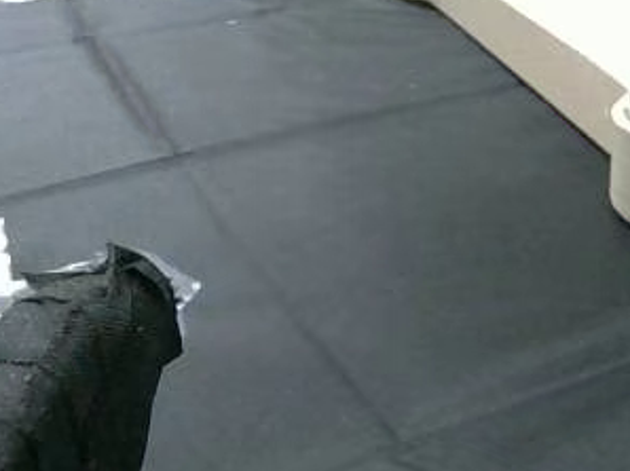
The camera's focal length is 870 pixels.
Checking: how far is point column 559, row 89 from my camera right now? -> 37.4 centimeters
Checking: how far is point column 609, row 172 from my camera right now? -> 32.7 centimeters
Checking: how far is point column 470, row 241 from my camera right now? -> 29.1 centimeters
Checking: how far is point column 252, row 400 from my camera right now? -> 23.2 centimeters
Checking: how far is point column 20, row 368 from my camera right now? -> 7.5 centimeters
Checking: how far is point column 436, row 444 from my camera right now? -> 21.1 centimeters
